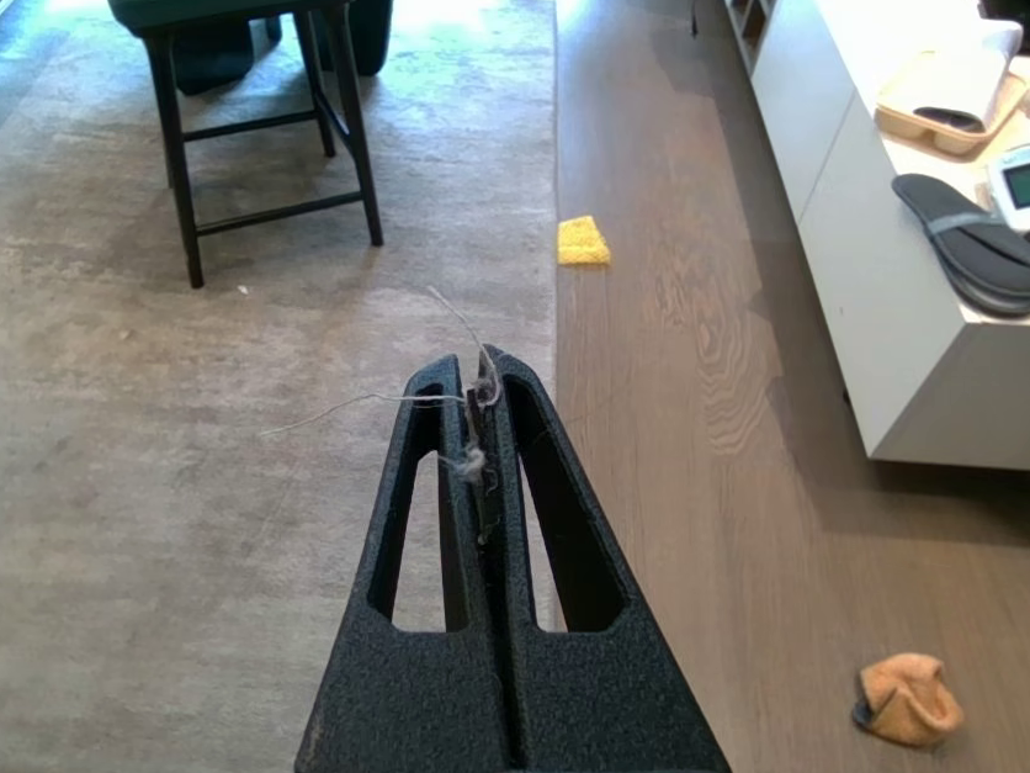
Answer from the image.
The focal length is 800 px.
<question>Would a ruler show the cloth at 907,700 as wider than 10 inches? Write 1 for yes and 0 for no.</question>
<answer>0</answer>
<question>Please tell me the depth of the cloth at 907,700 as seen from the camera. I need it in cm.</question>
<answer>roughly 105.5 centimeters</answer>
